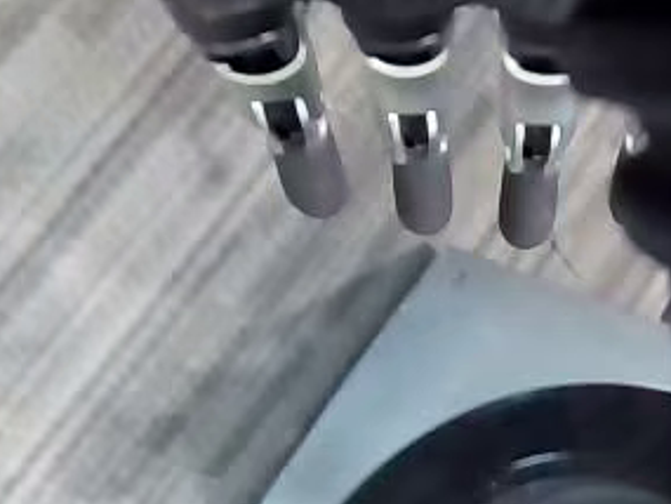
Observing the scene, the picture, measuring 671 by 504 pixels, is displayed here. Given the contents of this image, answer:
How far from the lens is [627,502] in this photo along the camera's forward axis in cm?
47.6

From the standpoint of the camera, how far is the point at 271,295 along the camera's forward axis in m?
0.74

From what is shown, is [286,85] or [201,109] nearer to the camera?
[286,85]

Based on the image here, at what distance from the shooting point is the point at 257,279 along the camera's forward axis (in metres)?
0.73

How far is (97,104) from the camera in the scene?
2.082 ft

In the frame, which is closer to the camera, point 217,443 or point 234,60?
point 234,60

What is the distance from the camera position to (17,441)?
0.65 meters

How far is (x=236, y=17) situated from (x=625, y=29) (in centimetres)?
7.8

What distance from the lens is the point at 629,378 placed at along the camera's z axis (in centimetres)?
54.5

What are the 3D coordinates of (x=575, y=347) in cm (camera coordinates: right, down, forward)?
(21.1, 8.2, 60.0)

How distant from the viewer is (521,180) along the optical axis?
190 mm

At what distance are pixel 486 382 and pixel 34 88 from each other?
42.3cm

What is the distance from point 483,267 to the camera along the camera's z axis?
2.409 ft

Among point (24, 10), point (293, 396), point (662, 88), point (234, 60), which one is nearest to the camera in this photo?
point (662, 88)

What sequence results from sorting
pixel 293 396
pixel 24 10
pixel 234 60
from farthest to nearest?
pixel 293 396
pixel 24 10
pixel 234 60

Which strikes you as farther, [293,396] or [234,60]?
[293,396]

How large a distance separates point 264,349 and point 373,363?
11.1 centimetres

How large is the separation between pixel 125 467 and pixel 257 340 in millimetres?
170

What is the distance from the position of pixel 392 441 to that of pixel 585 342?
0.21 metres

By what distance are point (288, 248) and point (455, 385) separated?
0.21 m

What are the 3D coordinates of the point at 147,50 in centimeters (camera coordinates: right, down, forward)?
(-14.2, -15.3, 64.3)

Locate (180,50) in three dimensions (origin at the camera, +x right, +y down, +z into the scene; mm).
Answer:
(-119, -158, 655)

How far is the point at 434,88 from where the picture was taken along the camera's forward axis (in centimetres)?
16.8
